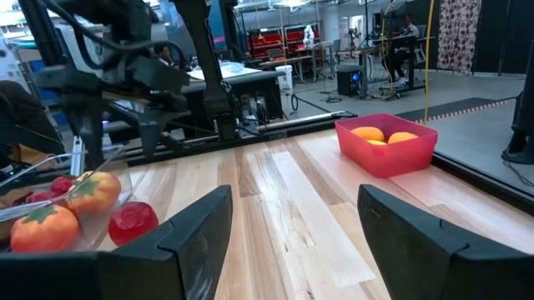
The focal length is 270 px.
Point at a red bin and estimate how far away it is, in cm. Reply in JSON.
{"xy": [401, 157], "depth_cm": 46.8}
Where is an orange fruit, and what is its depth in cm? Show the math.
Location: (373, 133)
Edges: (351, 131), (383, 135)
Apparent span = sqrt((383 - 351)^2 + (135 - 131)^2) = 32 px
Real span ≈ 6.6 cm
Depth = focal length * real span / apparent span = 270 * 6.6 / 32 = 55.7 cm
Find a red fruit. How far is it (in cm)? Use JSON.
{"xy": [134, 219], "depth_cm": 37.6}
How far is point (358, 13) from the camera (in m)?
4.833
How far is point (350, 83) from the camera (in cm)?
477.0
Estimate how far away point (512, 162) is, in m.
2.114
